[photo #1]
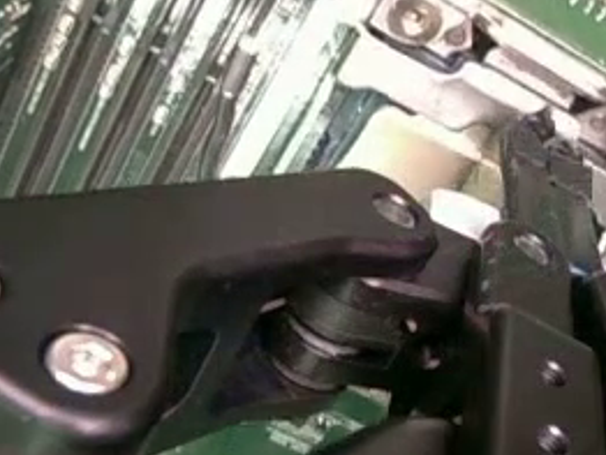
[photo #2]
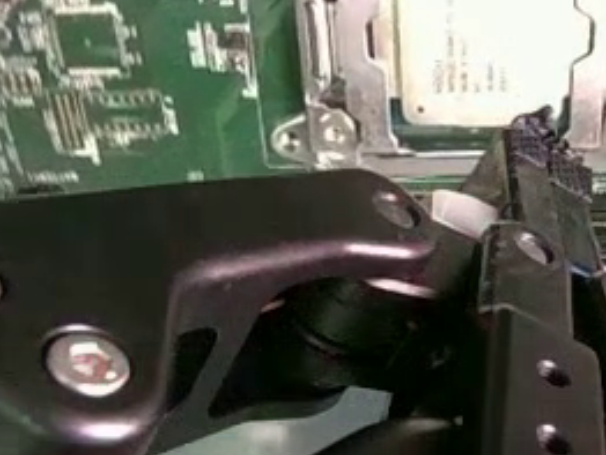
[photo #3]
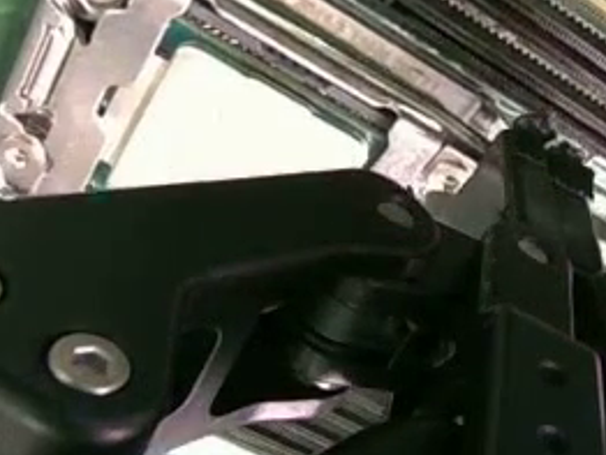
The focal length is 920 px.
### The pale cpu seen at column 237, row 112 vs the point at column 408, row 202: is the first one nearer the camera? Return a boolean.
False

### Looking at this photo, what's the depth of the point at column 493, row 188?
About 14.5 cm

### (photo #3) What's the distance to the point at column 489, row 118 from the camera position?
About 16.2 cm

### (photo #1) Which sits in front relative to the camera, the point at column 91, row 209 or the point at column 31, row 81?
The point at column 91, row 209

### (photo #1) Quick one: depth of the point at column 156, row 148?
About 17.2 cm

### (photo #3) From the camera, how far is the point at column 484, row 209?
About 14.6 cm

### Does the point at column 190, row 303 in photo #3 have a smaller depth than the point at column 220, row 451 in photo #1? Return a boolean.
True

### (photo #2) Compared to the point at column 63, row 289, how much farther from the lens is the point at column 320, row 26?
About 13.0 cm

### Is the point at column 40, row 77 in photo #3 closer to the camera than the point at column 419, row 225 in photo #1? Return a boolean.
False

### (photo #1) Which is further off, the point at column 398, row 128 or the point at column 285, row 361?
The point at column 398, row 128

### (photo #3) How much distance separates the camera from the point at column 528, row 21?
About 14.7 cm

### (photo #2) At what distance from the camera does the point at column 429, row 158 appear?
About 22.7 cm

